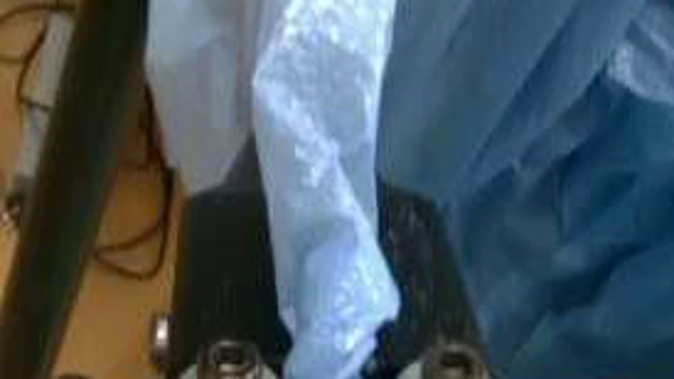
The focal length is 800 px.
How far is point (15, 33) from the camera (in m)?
1.224
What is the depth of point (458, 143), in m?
0.179
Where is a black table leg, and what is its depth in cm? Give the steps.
Pixel: (102, 79)
Opposite edges: (45, 150), (114, 169)
Apparent size = sqrt((114 - 45)^2 + (169 - 150)^2) = 72 px
Real size: about 3.8 cm
Distance from the camera = focal length * real size / apparent size = 800 * 3.8 / 72 = 42.2 cm
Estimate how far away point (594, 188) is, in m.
0.197
